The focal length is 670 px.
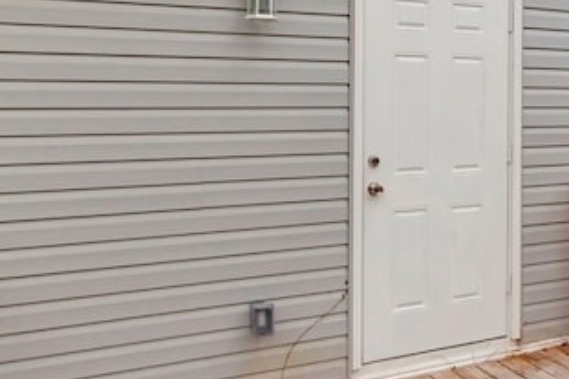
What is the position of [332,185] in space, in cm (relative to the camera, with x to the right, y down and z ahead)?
(24, -2, 327)

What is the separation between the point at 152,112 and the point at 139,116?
54 millimetres

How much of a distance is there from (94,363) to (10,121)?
1055 mm

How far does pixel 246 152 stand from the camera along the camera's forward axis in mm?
3125

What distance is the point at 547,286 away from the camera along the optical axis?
3.78m

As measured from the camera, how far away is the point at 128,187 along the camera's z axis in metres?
3.00

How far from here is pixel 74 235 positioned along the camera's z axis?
296 centimetres

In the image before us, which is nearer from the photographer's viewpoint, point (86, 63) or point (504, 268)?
point (86, 63)

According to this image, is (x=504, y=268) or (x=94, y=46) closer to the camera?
(x=94, y=46)

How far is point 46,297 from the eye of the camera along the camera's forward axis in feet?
9.69

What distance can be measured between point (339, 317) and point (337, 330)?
6cm

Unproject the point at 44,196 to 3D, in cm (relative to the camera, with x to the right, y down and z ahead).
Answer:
(-95, 2, 290)

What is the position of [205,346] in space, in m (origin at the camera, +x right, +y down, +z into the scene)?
(-0.33, 0.69, 3.18)

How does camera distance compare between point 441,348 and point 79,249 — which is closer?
point 79,249

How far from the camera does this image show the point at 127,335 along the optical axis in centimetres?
307

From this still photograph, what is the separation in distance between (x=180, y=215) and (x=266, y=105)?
2.02 feet

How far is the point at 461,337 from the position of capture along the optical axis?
3.63 meters

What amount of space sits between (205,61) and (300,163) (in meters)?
0.65

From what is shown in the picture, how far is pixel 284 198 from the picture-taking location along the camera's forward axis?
3.21 m

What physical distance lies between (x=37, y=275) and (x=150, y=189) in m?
0.54

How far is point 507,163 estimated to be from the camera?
11.8 ft
